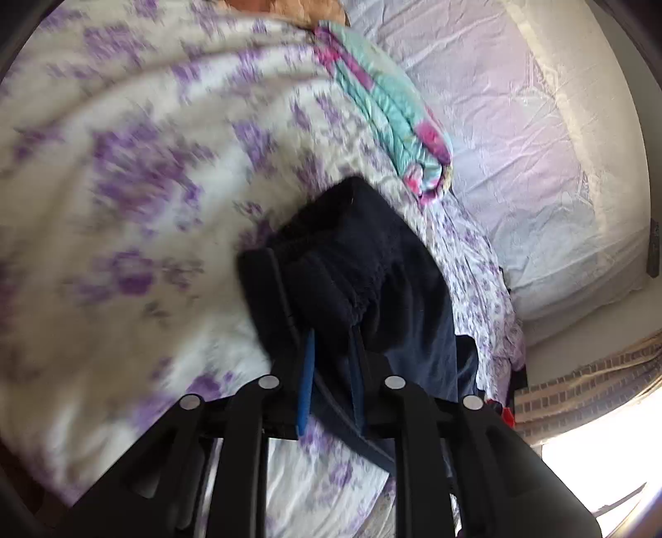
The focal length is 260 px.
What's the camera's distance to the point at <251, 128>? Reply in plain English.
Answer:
Depth: 155 millimeters.
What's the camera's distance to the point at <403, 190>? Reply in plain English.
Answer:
Depth: 432 millimeters.
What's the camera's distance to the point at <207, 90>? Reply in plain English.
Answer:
Depth: 135 millimeters.
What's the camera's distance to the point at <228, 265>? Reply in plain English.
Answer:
Depth: 118 millimeters.
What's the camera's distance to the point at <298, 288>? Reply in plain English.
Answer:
Depth: 125 millimeters.
